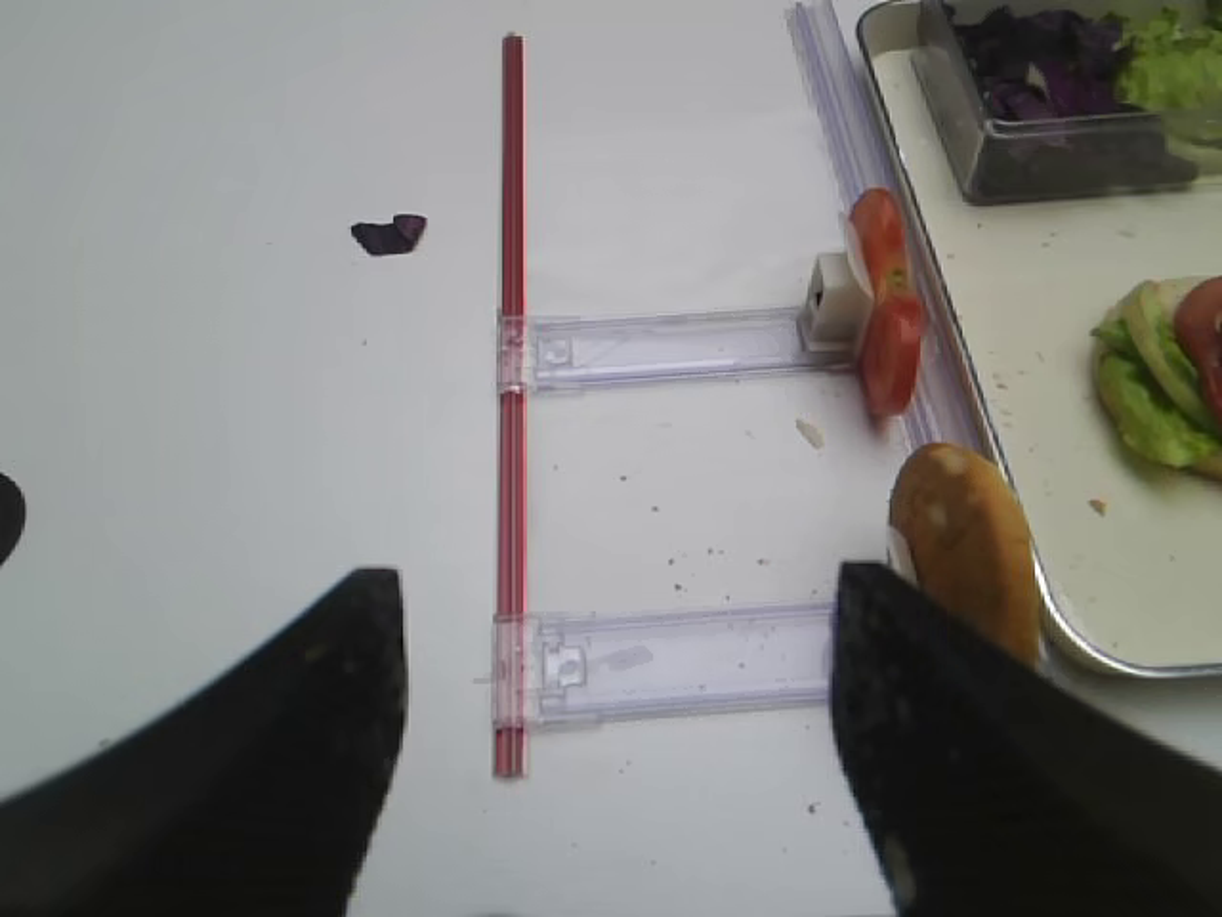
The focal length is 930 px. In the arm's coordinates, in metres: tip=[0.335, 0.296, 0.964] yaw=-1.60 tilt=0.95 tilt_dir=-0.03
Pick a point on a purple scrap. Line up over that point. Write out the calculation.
Purple scrap: pixel (392, 234)
Going straight down, the gripper lands at: (612, 861)
Error right in the image: about -0.094 m
Error up in the image: about 0.249 m
Image right, in the arm's axes = (cos(yaw), sin(yaw)) = (cos(-1.60), sin(-1.60)) = (-0.029, -1.000)
Image up, in the arm's axes = (-sin(yaw), cos(yaw)) = (1.000, -0.029)
Move = error right * image right + error up * image up = -0.094 * (-0.029, -1.000) + 0.249 * (1.000, -0.029) = (0.252, 0.087) m
New position = tip + move = (0.335, 0.296) + (0.252, 0.087) = (0.587, 0.383) m
Length of the move = sqrt(0.252^2 + 0.087^2) = 0.267 m
Already lined up (within 0.02 m)? 0.267 >= 0.02, so no
